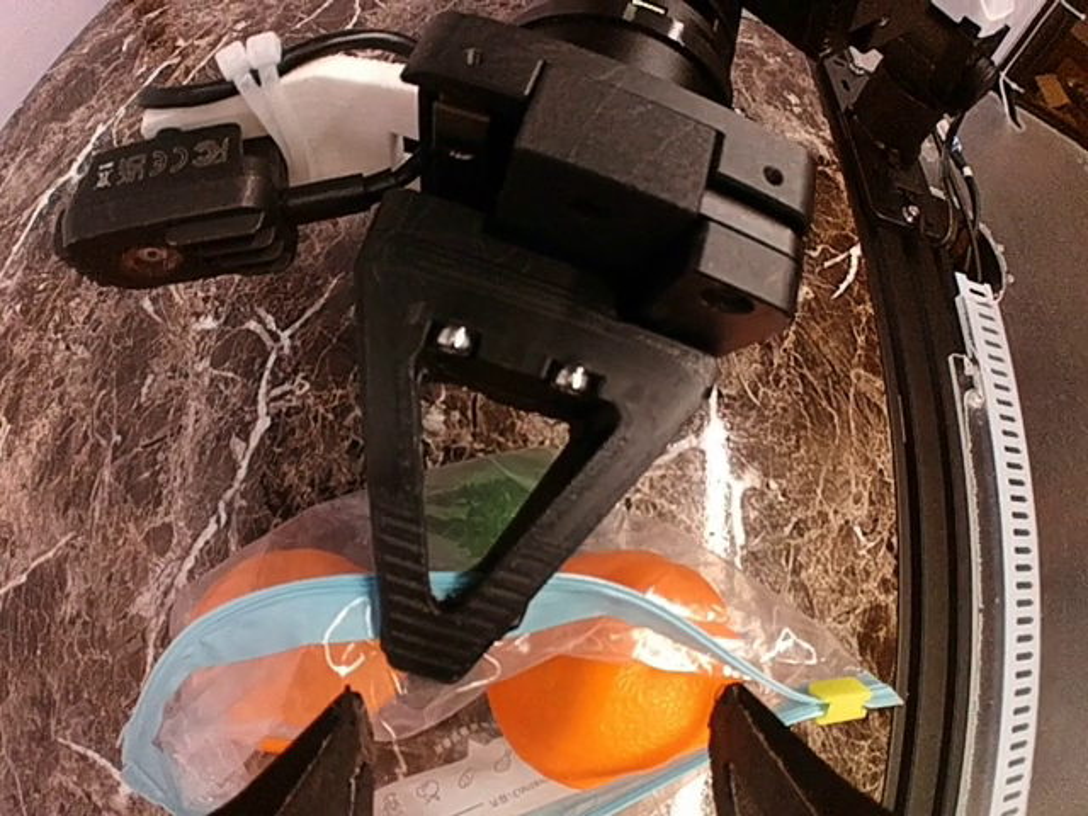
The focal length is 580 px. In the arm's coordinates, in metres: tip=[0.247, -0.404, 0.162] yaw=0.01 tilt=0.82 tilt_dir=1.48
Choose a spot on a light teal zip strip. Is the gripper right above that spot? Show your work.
Light teal zip strip: at (281, 619)
Going straight down, the gripper lands at: (524, 696)
Offset right in the image ≈ -0.051 m
Offset up in the image ≈ 0.017 m
Image right, in the arm's axes = (cos(yaw), sin(yaw)) = (cos(0.01), sin(0.01)) = (1.000, 0.010)
Image up, in the arm's axes = (-sin(yaw), cos(yaw)) = (-0.010, 1.000)
Move = offset right · image right + offset up · image up = -0.051 · (1.000, 0.010) + 0.017 · (-0.010, 1.000) = (-0.051, 0.016) m
New position = tip + move = (0.247, -0.404) + (-0.051, 0.016) = (0.196, -0.388) m
Distance to move = √((-0.051)² + 0.016²) = 0.053 m
Lined up (within 0.02 m)? 0.053 ≥ 0.02, so no
